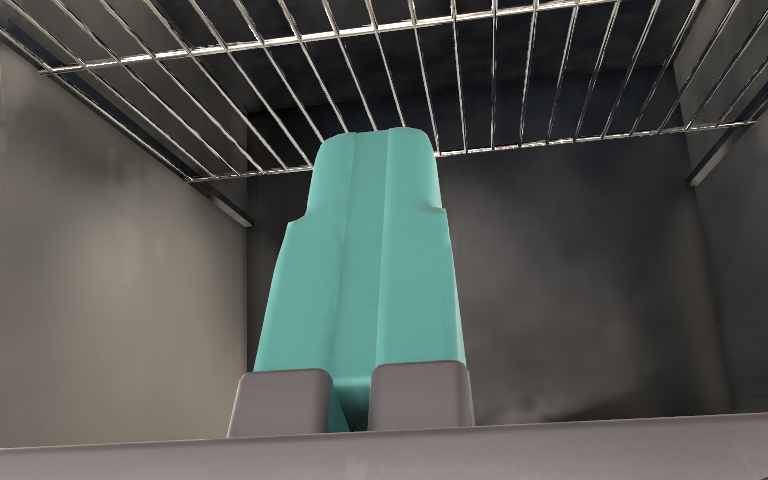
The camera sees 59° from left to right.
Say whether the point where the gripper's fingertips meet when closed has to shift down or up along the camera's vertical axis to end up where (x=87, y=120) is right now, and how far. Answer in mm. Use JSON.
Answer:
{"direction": "up", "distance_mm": 97}

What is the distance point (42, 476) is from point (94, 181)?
0.561 meters

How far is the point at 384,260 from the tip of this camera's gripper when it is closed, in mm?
39

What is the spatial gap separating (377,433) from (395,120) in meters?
0.924

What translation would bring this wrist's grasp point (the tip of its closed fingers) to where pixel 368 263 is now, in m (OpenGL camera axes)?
(-0.003, -0.009, 0.036)

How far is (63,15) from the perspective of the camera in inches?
22.01

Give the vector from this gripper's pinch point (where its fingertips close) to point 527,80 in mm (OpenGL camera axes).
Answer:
(118, 126, -428)

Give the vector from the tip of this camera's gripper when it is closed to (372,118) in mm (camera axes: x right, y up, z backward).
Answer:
(-11, 105, -485)

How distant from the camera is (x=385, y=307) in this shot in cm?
8.7

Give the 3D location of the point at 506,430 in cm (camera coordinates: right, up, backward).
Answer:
(1.2, -1.9, -6.6)

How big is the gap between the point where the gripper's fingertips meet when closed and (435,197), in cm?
2.5

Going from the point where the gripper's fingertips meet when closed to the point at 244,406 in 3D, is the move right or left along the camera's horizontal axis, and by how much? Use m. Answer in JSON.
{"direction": "left", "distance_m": 0.017}

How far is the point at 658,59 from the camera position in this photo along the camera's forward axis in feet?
3.004

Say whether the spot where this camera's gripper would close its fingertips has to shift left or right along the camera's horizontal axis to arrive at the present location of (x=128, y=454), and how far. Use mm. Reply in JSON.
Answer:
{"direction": "left", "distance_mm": 28}

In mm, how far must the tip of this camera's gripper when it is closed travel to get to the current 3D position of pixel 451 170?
820

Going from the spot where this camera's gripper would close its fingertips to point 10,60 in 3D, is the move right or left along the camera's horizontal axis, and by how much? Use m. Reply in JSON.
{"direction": "left", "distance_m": 0.270}

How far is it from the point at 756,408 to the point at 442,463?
2.653 feet

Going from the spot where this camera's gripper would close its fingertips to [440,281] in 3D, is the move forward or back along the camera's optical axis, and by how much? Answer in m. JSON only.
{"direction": "back", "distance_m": 0.042}

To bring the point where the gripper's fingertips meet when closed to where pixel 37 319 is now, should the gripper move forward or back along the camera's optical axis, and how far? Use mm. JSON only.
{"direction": "forward", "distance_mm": 362}

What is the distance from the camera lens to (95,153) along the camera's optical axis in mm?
589
